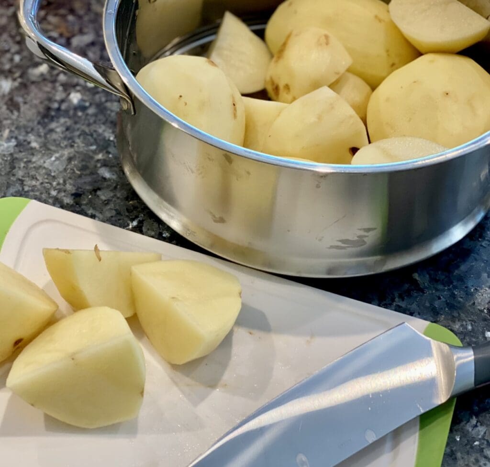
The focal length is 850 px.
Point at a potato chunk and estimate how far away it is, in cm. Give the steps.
Pixel: (83, 369)
Edges: (6, 378), (144, 363)
Apparent size = √((144 - 6)² + (378 - 363)²) = 139 px
Physical size ≈ 5.8 cm
Depth = focal length · physical size / apparent size = 850 · 5.8 / 139 = 35.5 cm
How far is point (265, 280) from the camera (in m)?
0.413
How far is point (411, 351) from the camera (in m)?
0.375
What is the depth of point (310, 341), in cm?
39.7
